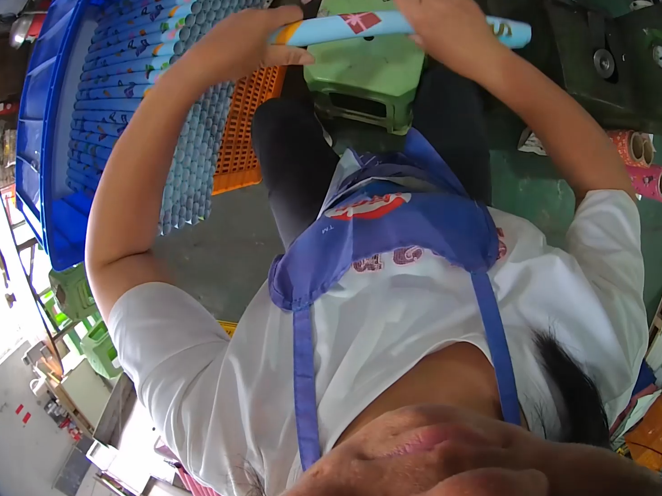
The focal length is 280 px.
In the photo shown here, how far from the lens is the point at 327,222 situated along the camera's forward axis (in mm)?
278

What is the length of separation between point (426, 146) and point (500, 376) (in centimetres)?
47.5

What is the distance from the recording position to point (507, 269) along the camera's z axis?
0.602ft

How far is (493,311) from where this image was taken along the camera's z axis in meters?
0.18

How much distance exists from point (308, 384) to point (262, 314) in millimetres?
74

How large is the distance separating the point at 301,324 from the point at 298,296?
0.03 meters

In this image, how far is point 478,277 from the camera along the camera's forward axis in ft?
0.65

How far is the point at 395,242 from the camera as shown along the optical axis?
201 millimetres

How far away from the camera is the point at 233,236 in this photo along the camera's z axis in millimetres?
1282

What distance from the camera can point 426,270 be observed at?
23.1 centimetres

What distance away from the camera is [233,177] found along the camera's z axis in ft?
3.05

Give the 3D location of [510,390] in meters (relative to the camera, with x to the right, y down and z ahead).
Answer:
(0.117, 0.095, 0.137)

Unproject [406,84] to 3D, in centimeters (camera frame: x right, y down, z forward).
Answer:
(16.9, -37.1, 53.3)

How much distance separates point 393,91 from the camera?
0.55 m

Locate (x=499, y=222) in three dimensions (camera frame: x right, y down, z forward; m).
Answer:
(0.167, -0.025, 0.238)

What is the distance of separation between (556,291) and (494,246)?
0.07m

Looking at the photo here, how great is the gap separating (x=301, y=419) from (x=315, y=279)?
0.375 ft
